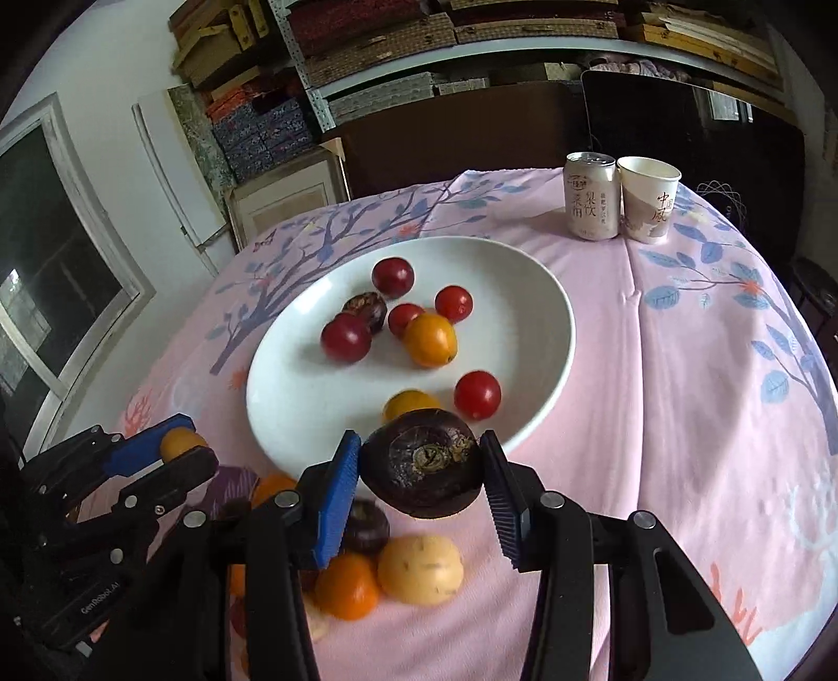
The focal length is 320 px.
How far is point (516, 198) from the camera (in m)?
0.402
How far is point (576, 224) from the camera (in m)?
0.301
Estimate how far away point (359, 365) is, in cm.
25.9
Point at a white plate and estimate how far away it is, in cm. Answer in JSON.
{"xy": [519, 334], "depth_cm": 23.5}
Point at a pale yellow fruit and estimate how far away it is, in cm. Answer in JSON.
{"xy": [420, 568], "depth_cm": 12.7}
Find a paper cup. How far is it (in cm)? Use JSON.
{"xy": [650, 183], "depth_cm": 21.8}
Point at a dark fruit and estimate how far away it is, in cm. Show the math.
Position in the image: (420, 462)
Endpoints: (376, 495), (474, 437)
Span in the image = sqrt((474 - 376)^2 + (495 - 437)^2) = 114 px
Physical span: about 4.1 cm
Distance = focal length * physical span / span in the image = 320 * 4.1 / 114 = 11.5 cm
